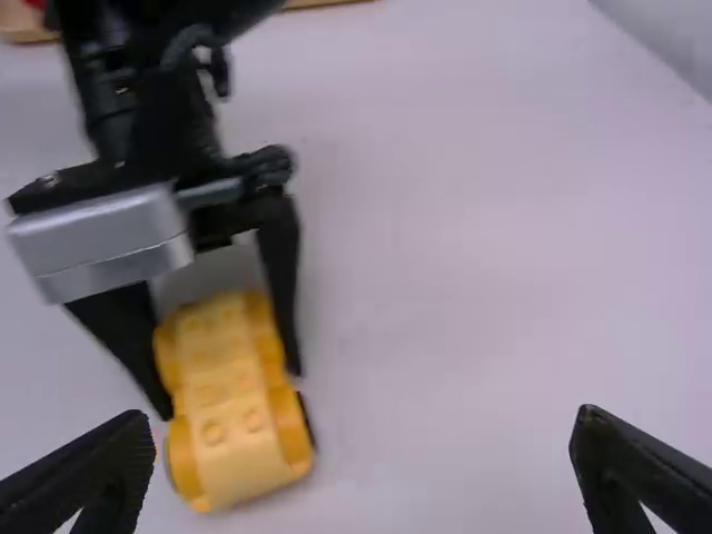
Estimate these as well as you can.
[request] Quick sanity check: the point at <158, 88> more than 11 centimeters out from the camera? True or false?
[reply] True.
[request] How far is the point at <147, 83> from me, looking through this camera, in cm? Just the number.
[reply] 15.2
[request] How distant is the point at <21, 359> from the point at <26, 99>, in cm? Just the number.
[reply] 23.0
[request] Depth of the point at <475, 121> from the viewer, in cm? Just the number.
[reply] 34.5
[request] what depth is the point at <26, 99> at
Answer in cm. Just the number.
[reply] 34.0
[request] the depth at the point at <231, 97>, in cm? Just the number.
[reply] 35.0
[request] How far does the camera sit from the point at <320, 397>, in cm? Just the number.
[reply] 22.3
